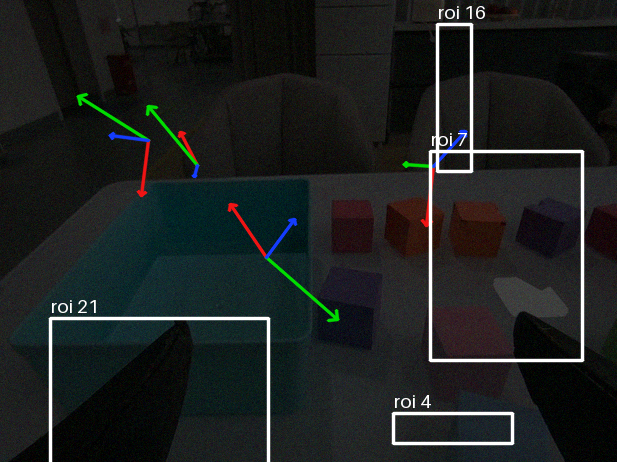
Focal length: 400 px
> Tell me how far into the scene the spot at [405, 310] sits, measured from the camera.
476 millimeters.
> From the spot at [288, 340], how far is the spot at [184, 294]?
254 millimeters.
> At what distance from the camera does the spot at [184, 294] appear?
506 millimeters.
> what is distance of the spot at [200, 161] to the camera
975 millimeters.
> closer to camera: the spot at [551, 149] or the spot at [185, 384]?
The spot at [185, 384].
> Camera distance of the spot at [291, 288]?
512 millimeters.
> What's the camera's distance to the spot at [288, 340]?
297 millimeters.
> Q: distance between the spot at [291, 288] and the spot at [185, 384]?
419 millimeters.
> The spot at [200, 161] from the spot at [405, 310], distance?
683 millimeters.
